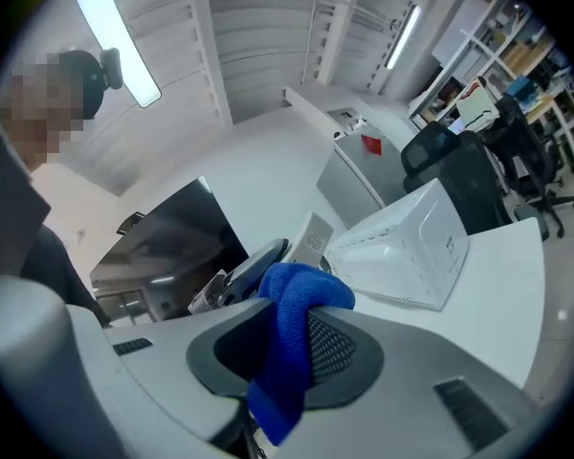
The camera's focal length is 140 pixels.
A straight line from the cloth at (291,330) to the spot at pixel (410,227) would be 311 millimeters long.
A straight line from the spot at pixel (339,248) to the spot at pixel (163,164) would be 2023 millimeters long.
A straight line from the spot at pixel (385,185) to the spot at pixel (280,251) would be 918 millimeters long.
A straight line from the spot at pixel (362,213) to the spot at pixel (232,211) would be 1065 millimeters long.
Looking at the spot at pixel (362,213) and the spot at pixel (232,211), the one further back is the spot at pixel (232,211).
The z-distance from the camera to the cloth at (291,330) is 92 millimeters.
